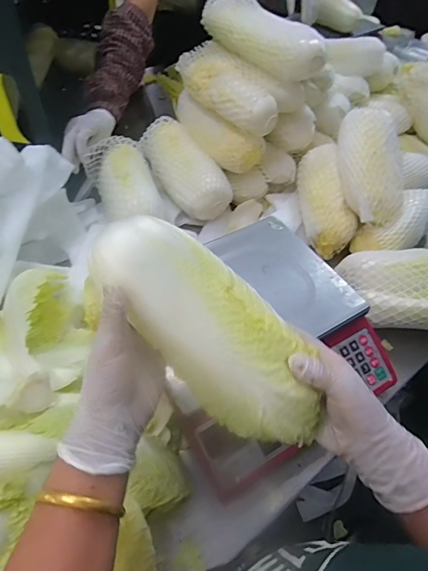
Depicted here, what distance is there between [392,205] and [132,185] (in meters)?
0.462

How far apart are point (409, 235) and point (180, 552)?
0.618 meters

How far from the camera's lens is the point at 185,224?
771 millimetres

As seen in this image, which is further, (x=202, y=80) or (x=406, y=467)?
(x=202, y=80)

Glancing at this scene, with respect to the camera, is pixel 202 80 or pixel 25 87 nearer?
pixel 25 87

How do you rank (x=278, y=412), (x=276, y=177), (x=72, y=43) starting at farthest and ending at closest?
(x=72, y=43) > (x=276, y=177) > (x=278, y=412)

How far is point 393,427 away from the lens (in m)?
0.326

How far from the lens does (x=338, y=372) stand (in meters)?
0.336

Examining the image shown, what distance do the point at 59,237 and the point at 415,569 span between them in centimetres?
65.7

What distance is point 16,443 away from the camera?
377 millimetres

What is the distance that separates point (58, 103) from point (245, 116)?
663 millimetres

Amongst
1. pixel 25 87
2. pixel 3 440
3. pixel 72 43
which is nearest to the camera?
pixel 3 440

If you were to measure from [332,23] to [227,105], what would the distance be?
2.667 feet

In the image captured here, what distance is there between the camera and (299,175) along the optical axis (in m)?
0.792

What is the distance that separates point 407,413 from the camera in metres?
1.434

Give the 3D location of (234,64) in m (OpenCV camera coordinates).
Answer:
(0.036, -0.391, 0.693)

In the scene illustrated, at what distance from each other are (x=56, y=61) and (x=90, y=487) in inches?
44.65

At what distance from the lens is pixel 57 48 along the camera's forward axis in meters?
1.048

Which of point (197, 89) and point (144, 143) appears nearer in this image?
point (197, 89)

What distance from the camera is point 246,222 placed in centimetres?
76.4

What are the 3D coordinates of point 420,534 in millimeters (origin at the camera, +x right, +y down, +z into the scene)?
(167, 202, 317)

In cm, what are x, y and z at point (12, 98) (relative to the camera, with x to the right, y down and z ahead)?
(-32.5, -30.0, 63.1)

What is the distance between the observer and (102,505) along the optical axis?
27.2 centimetres
